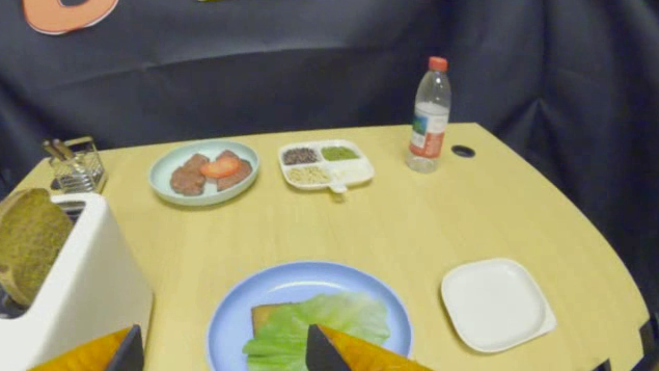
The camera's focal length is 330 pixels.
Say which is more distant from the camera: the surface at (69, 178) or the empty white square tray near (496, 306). the surface at (69, 178)
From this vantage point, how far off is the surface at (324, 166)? 24.6 inches
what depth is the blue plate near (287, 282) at 15.1 inches
